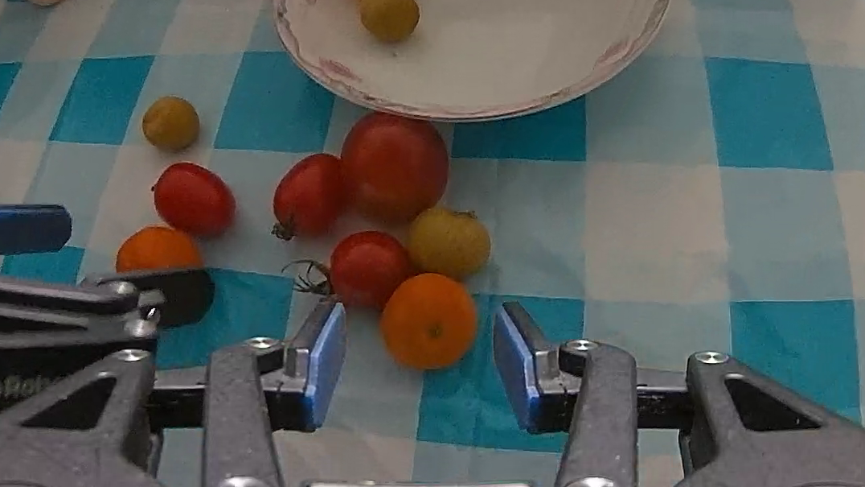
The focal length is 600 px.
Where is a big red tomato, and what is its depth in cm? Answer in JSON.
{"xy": [395, 167], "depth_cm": 21.6}
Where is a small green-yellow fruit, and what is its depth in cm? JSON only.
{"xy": [388, 13], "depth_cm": 25.8}
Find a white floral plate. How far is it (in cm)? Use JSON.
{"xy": [535, 21], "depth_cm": 26.5}
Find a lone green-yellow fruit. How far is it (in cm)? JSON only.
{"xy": [171, 123], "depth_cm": 25.9}
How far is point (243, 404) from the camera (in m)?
0.077
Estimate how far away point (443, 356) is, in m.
0.195
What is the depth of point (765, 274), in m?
0.201
